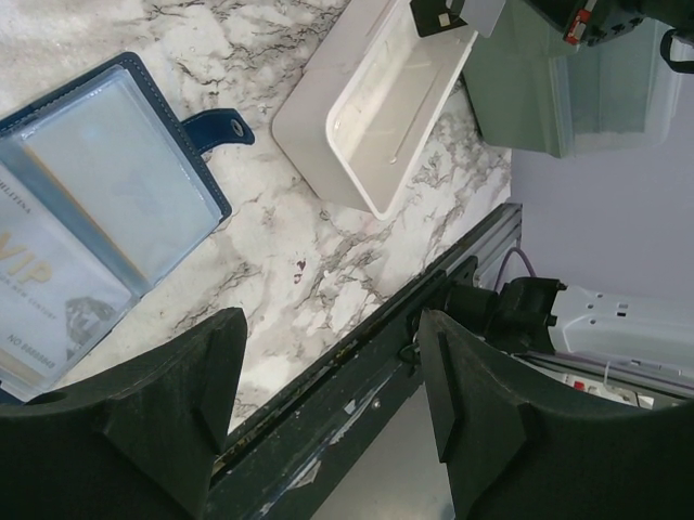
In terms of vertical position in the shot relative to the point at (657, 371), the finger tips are further up.
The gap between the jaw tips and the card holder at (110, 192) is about 5.4 inches.
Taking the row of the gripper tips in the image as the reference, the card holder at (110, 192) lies above it.
